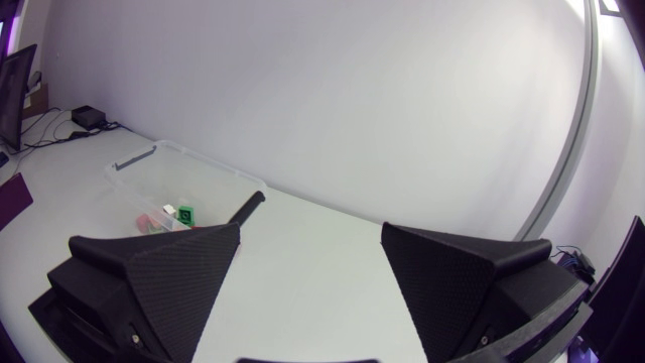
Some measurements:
1. How far is the surface at (x=416, y=214) from me, looking through this camera?
Options: 32 centimetres | 107 centimetres | 71 centimetres | 47 centimetres
71 centimetres
2. I want the one farther from the camera, the surface at (x=307, y=231) or the surface at (x=222, y=200).
Options: the surface at (x=222, y=200) | the surface at (x=307, y=231)
the surface at (x=307, y=231)
3. how far the surface at (x=460, y=93) from the surface at (x=235, y=171)
Options: 63 centimetres | 37 centimetres
63 centimetres
